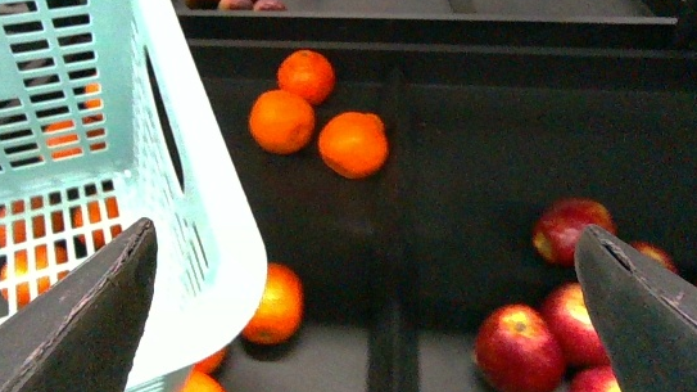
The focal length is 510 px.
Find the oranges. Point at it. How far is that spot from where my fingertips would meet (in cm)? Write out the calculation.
Where the fingertips would meet: at (364, 240), depth ≈ 10.0 cm
Oranges: at (304, 121), depth ≈ 70.5 cm
Forward = object depth - fingertip depth = 70.5 - 10.0 = 60.5 cm
Right of the fingertips ≈ -3.4 cm
Down from the fingertips ≈ -2.9 cm
Total distance = sqrt(forward^2 + right^2 + down^2) = sqrt(60.5^2 + (-3.4)^2 + (-2.9)^2) = 60.7 cm
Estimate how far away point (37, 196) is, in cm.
40.7
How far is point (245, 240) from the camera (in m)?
0.205
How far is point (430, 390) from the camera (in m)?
0.476
